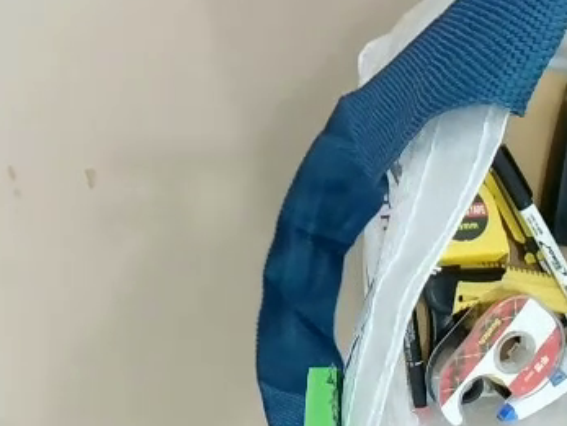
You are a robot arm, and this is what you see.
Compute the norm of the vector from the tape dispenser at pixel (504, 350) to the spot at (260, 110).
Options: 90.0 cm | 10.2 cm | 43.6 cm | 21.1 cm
21.1 cm
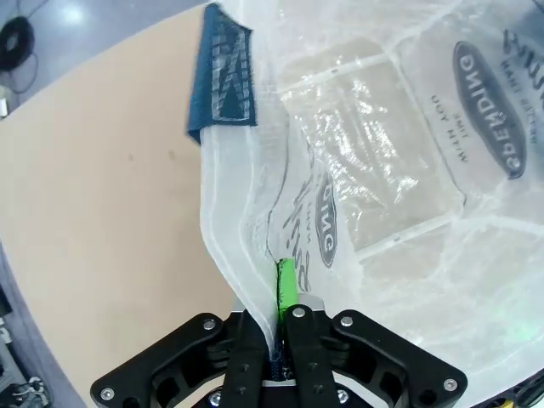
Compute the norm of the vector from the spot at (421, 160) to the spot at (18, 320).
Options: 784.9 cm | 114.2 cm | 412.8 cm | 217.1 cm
217.1 cm
